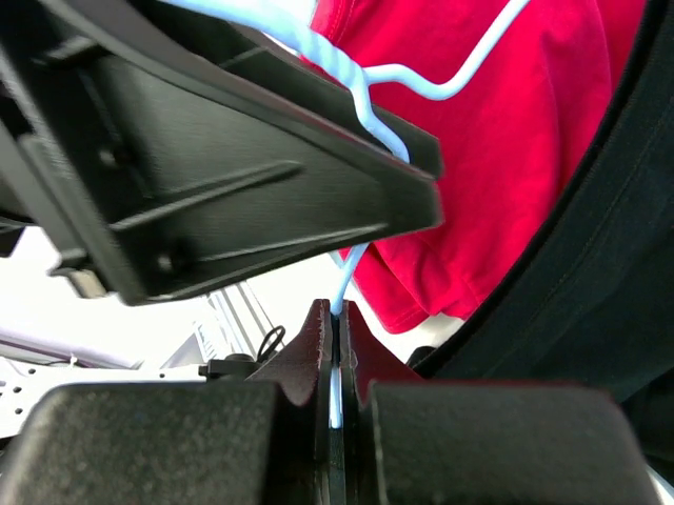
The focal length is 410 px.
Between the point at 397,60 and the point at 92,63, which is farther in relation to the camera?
the point at 397,60

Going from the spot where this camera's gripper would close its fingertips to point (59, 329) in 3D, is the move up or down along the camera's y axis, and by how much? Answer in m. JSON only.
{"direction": "down", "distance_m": 0.093}

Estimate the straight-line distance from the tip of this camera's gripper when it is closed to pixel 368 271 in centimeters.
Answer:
25.2

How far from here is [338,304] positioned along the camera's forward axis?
0.130 m

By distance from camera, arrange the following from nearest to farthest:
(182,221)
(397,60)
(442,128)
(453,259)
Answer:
(182,221) → (397,60) → (442,128) → (453,259)

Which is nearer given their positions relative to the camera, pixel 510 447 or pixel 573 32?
pixel 510 447

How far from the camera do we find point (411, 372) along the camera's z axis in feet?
0.271

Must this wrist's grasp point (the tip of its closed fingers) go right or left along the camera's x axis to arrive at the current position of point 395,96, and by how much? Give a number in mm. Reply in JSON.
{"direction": "right", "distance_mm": 37}

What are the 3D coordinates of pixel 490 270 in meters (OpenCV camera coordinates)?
(0.125, 0.012, 0.346)

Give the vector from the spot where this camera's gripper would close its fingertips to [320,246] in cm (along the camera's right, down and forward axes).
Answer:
(-0.4, -2.2, -4.0)

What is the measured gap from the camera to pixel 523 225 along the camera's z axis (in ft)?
1.092

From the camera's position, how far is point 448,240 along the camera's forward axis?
13.49 inches

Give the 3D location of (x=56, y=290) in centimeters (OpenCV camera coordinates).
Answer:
(-41.4, 4.9, 59.3)

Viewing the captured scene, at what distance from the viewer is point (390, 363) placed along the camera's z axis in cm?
8.9

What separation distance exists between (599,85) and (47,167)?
14.46 inches

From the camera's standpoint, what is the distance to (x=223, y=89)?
0.291 feet

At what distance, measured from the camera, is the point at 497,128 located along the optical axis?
0.304 m

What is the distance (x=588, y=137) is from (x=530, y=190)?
0.070 m

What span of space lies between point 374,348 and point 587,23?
0.317 meters

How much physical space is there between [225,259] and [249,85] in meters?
0.047

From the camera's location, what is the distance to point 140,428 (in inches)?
1.24

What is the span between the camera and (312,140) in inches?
3.74

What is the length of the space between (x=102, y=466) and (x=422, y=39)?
28.1 cm

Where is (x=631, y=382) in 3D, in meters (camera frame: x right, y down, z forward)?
(0.204, 0.088, 0.287)

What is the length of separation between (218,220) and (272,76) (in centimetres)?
4.9

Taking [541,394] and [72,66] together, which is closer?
[541,394]

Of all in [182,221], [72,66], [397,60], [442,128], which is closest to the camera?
[72,66]
